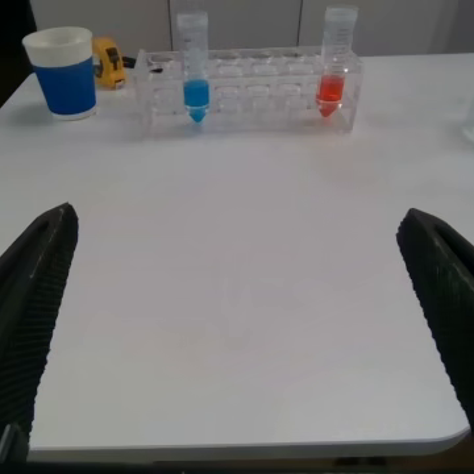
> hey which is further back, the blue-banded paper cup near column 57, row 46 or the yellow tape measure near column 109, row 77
The yellow tape measure, by depth.
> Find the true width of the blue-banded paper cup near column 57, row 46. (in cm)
It's about 6.4 centimetres across.
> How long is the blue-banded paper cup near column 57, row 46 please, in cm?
Around 10.6 centimetres, longest side.
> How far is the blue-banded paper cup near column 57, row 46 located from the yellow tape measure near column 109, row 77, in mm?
Around 131 millimetres.
